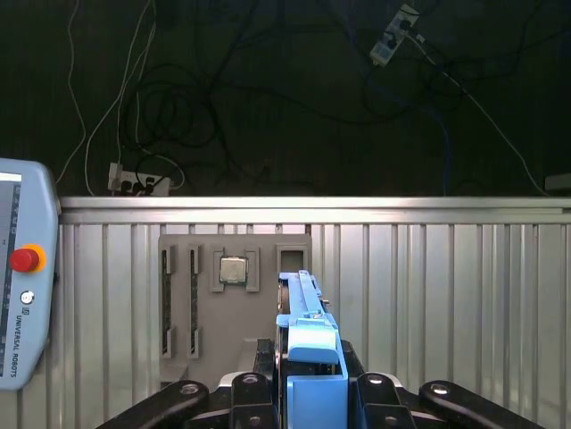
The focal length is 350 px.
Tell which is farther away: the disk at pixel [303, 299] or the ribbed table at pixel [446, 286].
the ribbed table
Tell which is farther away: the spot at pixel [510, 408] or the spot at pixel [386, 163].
the spot at pixel [386, 163]
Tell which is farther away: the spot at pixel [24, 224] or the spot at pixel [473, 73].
the spot at pixel [473, 73]
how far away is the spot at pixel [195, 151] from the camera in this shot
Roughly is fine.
~1.3 metres
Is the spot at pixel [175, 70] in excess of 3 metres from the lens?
no
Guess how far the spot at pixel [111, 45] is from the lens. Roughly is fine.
~1.3 metres
